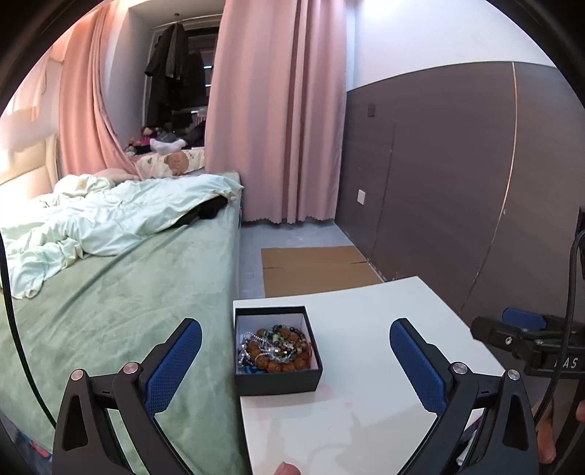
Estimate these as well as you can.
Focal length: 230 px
Seen from the camera, the green cover at (128, 311) lies at a depth of 0.343 meters.
Measured point to point, pixel (237, 85) and the small white table at (366, 365) are 1.767 meters apart.
The z-distance from the camera to the open black box at (278, 380) is 0.232 meters.
Along the camera's viewing axis, the small white table at (366, 365) is 0.300 meters out.
Of the jewelry at (276, 349) and pixel (105, 223), the more remote from the camera is pixel (105, 223).
